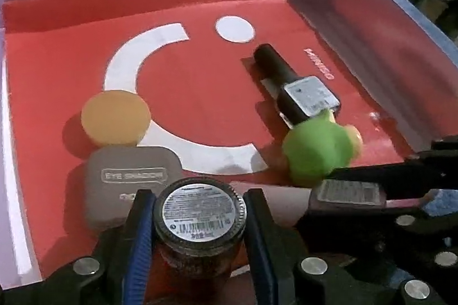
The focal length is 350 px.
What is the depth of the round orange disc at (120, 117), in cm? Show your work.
Actual size ≈ 3.9 cm
Edges: (80, 119), (151, 116)
Apparent size = √((151 − 80)² + (119 − 116)²) = 71 px
Distance = focal length × actual size / apparent size = 350 × 3.9 / 71 = 19.2 cm
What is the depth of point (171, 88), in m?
0.227
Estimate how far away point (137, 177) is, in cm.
15.6
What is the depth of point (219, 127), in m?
0.213
